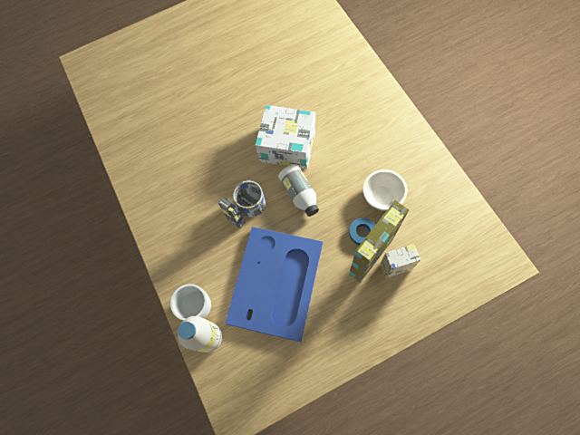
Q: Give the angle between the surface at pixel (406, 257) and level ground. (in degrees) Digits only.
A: 1
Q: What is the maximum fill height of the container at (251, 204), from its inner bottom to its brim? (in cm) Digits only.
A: 6.0
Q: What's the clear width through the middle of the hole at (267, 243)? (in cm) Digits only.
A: 3.5
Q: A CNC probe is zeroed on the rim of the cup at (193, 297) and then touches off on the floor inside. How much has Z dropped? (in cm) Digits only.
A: 5.2
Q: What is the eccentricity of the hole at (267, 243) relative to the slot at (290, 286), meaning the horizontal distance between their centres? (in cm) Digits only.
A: 11.0
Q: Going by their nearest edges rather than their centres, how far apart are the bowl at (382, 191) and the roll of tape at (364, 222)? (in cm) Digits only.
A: 2.7
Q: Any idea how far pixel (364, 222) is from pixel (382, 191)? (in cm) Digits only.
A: 9.4
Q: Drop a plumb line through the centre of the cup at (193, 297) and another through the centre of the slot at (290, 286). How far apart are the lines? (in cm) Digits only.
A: 21.0
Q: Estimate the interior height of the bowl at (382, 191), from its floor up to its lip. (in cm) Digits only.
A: 3.6
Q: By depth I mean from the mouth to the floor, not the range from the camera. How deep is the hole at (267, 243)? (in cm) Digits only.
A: 0.4
